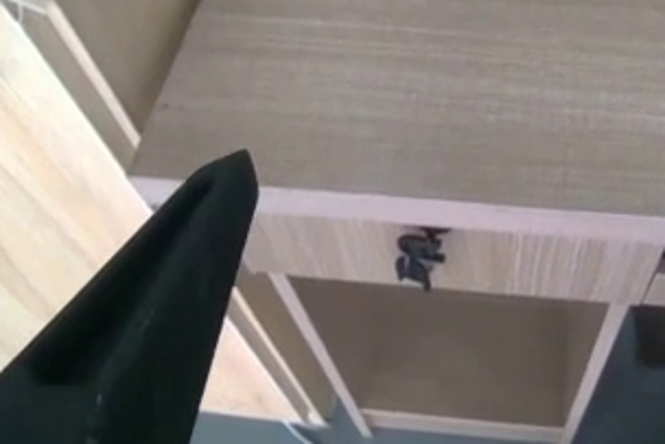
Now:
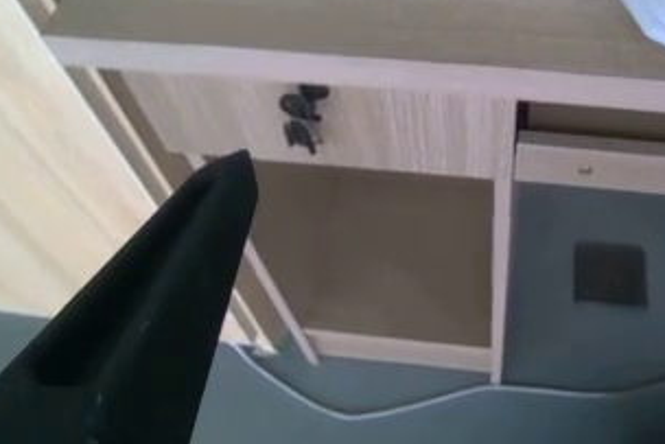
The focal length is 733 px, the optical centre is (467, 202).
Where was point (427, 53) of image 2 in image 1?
[581, 200]
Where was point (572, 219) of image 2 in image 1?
hidden
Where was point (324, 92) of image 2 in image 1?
[444, 231]
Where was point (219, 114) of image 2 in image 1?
[317, 242]
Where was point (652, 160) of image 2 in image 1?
out of view
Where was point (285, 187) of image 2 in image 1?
hidden
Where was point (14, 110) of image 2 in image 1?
[75, 227]
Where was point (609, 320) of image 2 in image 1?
out of view
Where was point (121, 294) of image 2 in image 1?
on the gripper
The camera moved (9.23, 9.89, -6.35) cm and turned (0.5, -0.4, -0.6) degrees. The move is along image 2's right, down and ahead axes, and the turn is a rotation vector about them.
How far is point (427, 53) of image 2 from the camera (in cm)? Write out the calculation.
Match in image 1: (581, 200)
Lens distortion: small
Without the rotation = (581, 200) rotated by (-0.5, 0.4, 0.6) degrees = (586, 208)
Shift in x = 586 - 427 = 159 px
Pixels from centre = 586 - 467 = 119 px
Depth = (focal length · move right - pixels from centre · move ahead) / shift = (733 · 9.23 - 119 · (-6.35)) / 159 = (6765.59 - (-755.65)) / 159 = 7521.24 / 159 = 47.3 cm
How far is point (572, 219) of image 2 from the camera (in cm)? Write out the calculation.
Match in image 1: hidden, so can't triangulate
Estimated depth ≈ 124.3 cm
